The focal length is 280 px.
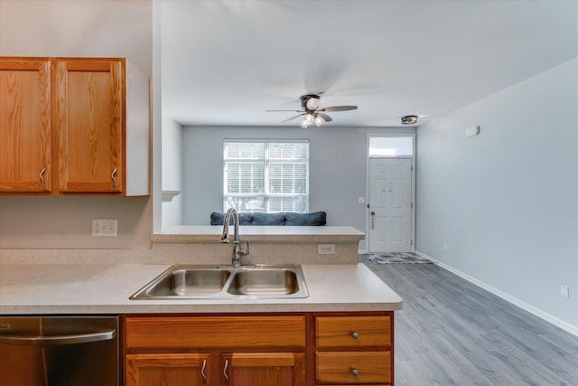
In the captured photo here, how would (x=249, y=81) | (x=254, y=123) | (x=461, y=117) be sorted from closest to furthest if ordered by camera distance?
(x=249, y=81), (x=461, y=117), (x=254, y=123)

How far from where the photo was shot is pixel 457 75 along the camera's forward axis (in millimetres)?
3189

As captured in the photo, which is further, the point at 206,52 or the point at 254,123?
the point at 254,123

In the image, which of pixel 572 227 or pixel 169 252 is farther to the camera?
pixel 572 227

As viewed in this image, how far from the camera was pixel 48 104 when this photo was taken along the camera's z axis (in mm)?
1481

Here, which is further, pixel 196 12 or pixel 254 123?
pixel 254 123

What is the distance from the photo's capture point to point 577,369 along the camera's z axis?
2.17 metres

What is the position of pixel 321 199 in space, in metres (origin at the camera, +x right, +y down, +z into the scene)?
(0.67, 0.13, 5.91)

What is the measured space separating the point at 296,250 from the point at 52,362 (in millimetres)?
1257

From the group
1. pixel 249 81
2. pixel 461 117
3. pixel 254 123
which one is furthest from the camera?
pixel 254 123

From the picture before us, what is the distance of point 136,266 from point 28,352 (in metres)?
0.63

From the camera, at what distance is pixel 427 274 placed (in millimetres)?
4492

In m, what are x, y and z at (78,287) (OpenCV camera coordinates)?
(-1.02, 0.46, 1.38)

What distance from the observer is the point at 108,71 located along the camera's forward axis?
1492 millimetres

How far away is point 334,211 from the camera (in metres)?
5.93

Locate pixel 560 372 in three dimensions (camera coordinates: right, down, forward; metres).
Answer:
(2.03, 1.35, 2.12)

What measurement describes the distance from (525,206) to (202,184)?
17.0 feet

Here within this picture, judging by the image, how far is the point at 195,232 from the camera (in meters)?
1.84

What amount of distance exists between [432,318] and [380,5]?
294 centimetres

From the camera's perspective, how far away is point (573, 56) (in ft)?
8.80

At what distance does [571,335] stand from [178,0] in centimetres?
433

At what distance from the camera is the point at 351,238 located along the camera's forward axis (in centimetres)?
180

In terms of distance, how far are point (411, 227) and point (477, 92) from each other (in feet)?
9.92
